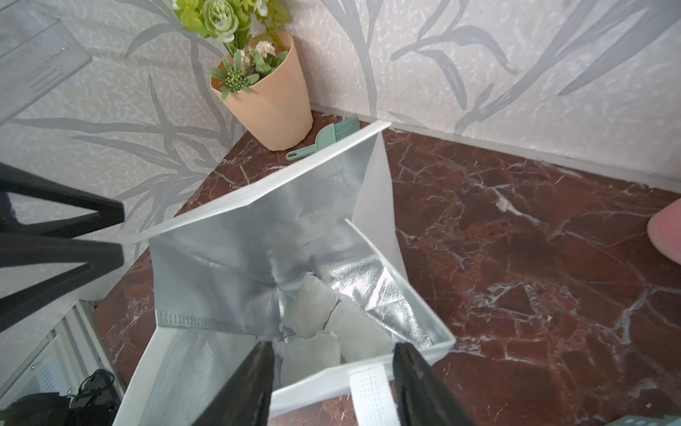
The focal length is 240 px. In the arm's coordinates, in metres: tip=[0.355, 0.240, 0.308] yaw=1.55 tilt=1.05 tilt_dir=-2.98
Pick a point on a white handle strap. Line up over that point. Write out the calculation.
White handle strap: pixel (371, 394)
Where the gripper would land: (361, 359)
Gap right in the image: about 0.005 m
Gap up in the image: about -0.015 m
Image right, in the arm's axes = (cos(yaw), sin(yaw)) = (cos(1.55), sin(1.55)) = (0.021, 1.000)
Image up, in the arm's axes = (-sin(yaw), cos(yaw)) = (-1.000, 0.021)
Move = gap right * image right + gap up * image up = 0.005 * (0.021, 1.000) + (-0.015) * (-1.000, 0.021) = (0.015, 0.005) m
Target = tip + move = (0.355, 0.240) + (0.015, 0.005) = (0.370, 0.245) m
Length of the move = sqrt(0.015^2 + 0.005^2) = 0.016 m
Lined up before moving (within 0.02 m)? 0.016 < 0.02, so yes
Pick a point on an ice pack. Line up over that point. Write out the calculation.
Ice pack: pixel (313, 310)
Where the gripper would land: (361, 359)
Gap right in the image: about -0.120 m
Gap up in the image: about 0.076 m
Image right, in the arm's axes = (cos(yaw), sin(yaw)) = (cos(1.55), sin(1.55)) = (0.021, 1.000)
Image up, in the arm's axes = (-sin(yaw), cos(yaw)) = (-1.000, 0.021)
Move = gap right * image right + gap up * image up = -0.120 * (0.021, 1.000) + 0.076 * (-1.000, 0.021) = (-0.079, -0.118) m
Target = tip + move = (0.355, 0.240) + (-0.079, -0.118) = (0.276, 0.122) m
Length of the move = sqrt((-0.079)^2 + (-0.118)^2) = 0.142 m
Lined up before moving (within 0.02 m)? 0.142 >= 0.02, so no
